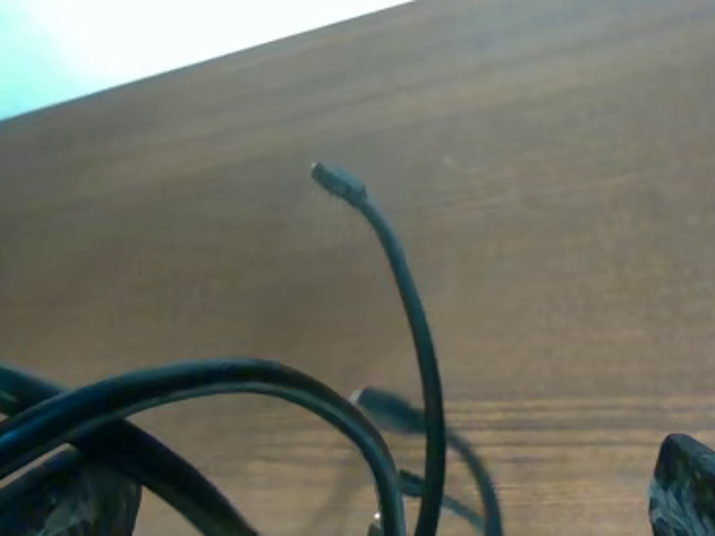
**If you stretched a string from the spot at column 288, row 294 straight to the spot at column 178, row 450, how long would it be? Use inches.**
They're about 5.4 in apart.

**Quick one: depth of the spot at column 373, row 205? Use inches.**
About 19.7 in.

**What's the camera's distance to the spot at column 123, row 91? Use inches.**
Depth: 28.2 in.

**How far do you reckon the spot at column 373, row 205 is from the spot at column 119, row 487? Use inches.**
approx 16.5 in

